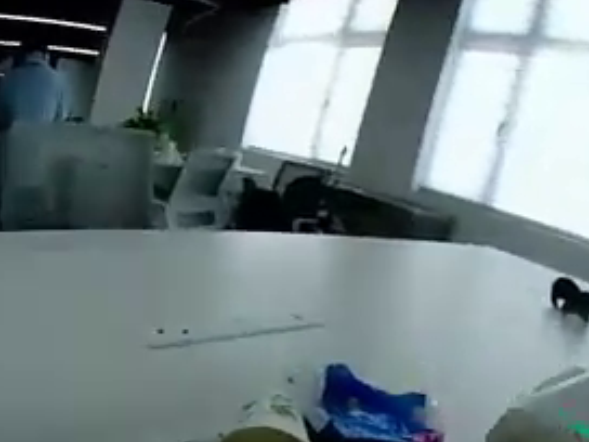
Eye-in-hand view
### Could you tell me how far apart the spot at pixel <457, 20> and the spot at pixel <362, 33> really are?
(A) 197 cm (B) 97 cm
(B)

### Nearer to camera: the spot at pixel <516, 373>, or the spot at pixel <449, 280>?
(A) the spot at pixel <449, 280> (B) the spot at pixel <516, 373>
(B)

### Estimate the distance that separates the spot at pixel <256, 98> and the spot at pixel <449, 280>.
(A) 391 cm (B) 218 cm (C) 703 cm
(A)

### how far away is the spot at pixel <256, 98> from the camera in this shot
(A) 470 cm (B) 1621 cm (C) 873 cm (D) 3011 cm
(A)

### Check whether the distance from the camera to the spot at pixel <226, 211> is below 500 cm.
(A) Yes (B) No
(A)

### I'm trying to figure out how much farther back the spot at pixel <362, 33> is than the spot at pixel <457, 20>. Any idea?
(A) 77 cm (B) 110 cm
(A)

